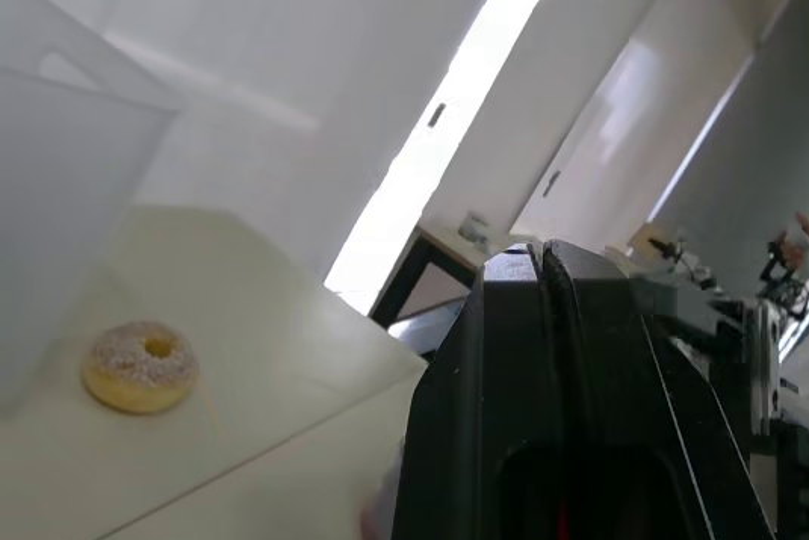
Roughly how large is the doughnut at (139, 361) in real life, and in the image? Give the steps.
Physical span ≈ 7.1 cm
Endpoints: (139, 321), (139, 415)
Span in the image = 415 - 321 = 94 px
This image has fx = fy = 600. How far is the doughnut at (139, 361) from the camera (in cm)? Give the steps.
Distance = focal length × physical span / span in the image = 600 × 7.1 / 94 = 45.3 cm
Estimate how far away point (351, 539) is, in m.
0.421
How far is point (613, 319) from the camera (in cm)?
6.9
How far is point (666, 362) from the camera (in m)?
0.065
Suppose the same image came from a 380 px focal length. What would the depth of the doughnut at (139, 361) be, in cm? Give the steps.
Distance = focal length × physical span / span in the image = 380 × 7.1 / 94 = 28.7 cm
